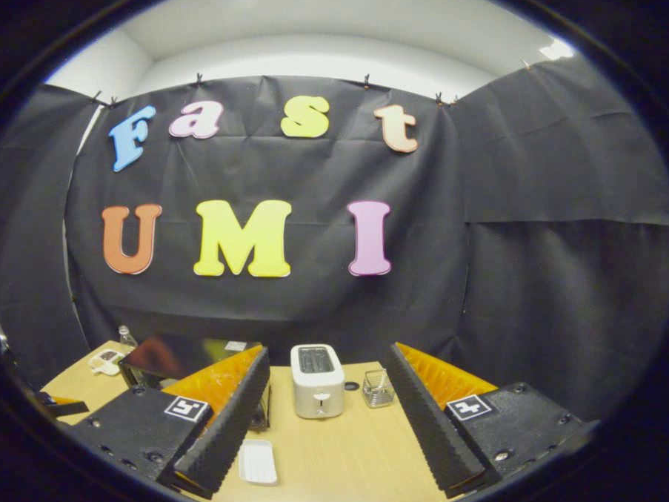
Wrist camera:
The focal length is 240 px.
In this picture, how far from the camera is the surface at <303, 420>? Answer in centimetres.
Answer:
Approx. 45.3 cm.
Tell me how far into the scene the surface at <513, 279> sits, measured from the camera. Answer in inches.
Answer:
Approx. 25.2 in.
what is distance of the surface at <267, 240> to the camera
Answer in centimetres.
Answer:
Approx. 79.8 cm.
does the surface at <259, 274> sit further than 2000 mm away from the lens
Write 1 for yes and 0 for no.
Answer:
0
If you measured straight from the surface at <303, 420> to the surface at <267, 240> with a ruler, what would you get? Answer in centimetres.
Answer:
Approx. 64.8 cm.
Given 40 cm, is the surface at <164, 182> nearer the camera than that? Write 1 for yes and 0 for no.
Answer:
0
